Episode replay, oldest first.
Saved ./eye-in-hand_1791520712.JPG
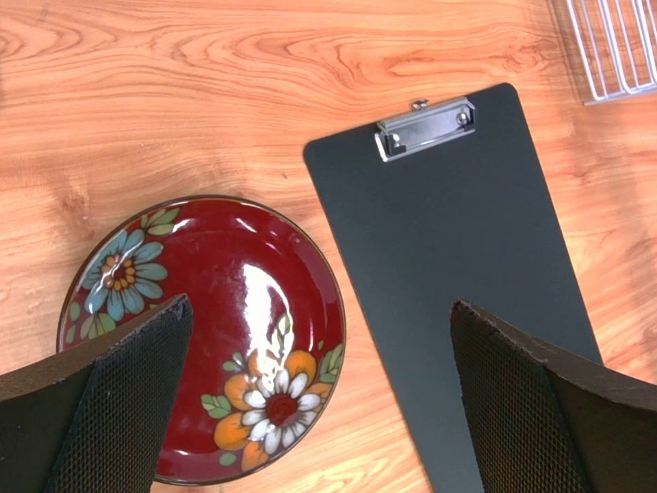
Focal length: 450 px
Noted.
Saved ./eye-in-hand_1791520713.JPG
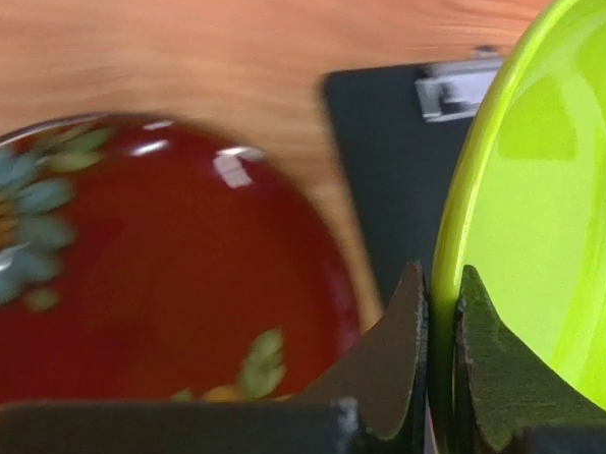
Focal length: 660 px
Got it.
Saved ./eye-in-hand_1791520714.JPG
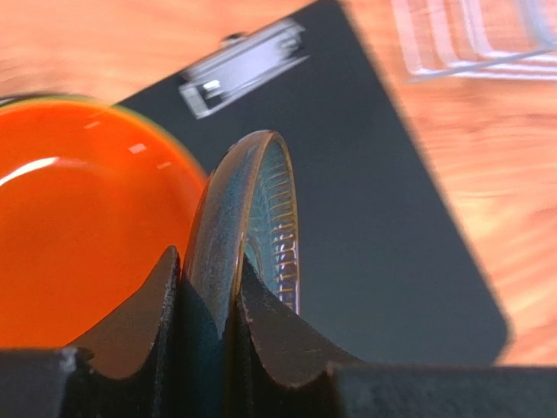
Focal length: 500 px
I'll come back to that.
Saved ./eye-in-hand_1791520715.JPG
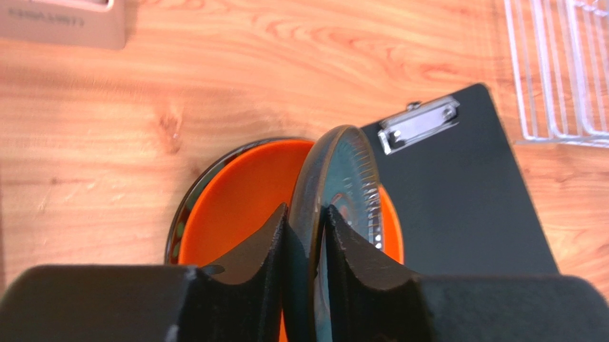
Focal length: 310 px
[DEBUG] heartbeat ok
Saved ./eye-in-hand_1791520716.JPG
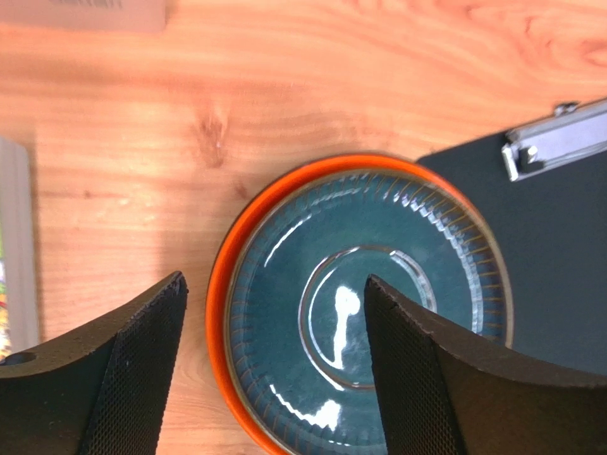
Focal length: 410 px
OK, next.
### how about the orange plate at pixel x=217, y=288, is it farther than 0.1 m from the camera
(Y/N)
Y.

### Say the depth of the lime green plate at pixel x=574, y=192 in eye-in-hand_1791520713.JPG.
0.190 m.

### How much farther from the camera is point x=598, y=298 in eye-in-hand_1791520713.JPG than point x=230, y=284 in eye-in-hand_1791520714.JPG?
0.102 m.

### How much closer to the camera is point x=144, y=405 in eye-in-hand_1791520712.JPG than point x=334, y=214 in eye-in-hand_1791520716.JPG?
0.086 m.

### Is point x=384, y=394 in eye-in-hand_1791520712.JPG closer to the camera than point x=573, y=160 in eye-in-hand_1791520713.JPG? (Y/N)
N.

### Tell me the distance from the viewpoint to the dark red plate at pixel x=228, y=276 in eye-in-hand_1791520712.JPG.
0.262 m.

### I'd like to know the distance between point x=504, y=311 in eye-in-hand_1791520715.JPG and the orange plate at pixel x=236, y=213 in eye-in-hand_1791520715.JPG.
0.174 m.

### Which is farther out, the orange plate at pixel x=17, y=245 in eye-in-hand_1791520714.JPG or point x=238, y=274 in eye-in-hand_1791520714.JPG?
The orange plate at pixel x=17, y=245 in eye-in-hand_1791520714.JPG.

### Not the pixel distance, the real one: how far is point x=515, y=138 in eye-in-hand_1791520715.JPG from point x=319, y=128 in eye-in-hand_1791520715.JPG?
0.245 m.

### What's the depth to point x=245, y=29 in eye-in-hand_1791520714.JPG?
0.314 m.

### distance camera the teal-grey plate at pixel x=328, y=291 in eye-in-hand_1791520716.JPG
0.193 m.

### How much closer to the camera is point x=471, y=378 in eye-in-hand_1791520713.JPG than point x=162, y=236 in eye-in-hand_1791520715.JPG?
0.107 m.

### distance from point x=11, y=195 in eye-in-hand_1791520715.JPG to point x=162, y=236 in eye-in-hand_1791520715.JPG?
0.079 m.

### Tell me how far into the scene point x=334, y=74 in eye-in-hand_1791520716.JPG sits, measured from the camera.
0.229 m.

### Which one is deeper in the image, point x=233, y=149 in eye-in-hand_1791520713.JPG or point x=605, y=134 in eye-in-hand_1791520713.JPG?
Point x=233, y=149 in eye-in-hand_1791520713.JPG.

